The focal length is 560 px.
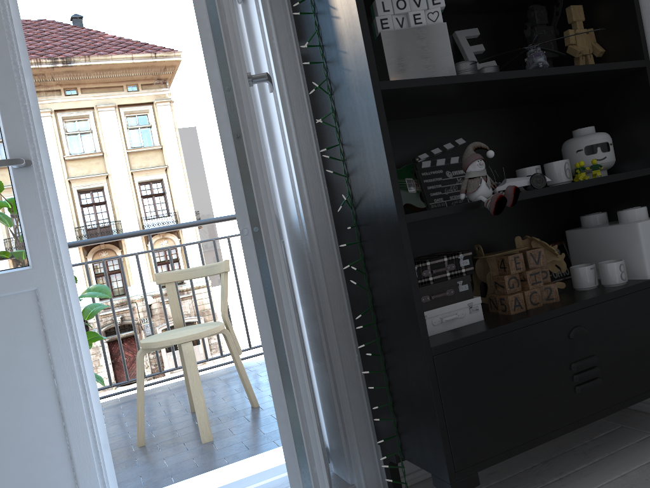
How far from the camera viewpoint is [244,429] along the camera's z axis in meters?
2.37

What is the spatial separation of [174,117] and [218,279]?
73.3ft

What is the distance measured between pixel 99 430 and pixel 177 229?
87.2 inches

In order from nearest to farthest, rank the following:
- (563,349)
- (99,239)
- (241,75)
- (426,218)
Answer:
(241,75) → (426,218) → (563,349) → (99,239)

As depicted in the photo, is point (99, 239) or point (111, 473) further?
point (99, 239)

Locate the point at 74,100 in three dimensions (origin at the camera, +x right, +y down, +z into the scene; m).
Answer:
(-9.85, -5.84, 22.14)

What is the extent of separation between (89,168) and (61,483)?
22.9 metres

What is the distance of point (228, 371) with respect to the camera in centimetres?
362

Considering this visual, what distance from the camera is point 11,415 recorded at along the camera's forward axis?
139 centimetres

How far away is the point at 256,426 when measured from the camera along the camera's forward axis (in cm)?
237

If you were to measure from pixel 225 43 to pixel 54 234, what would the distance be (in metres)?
0.72

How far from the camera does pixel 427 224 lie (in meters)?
1.67

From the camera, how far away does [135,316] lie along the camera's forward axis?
2251cm

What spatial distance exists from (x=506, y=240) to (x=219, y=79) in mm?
1093

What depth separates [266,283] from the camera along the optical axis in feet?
3.57

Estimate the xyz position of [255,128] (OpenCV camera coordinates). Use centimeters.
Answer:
(-13, -23, 107)

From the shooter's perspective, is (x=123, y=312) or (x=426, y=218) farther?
(x=123, y=312)

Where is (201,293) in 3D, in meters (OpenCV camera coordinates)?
(-5.17, 1.87, 23.59)

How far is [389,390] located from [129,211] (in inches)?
897

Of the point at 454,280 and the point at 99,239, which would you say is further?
the point at 99,239

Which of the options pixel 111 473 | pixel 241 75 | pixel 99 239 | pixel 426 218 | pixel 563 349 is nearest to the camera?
pixel 241 75

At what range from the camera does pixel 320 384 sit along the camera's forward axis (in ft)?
5.44

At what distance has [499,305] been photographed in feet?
4.85
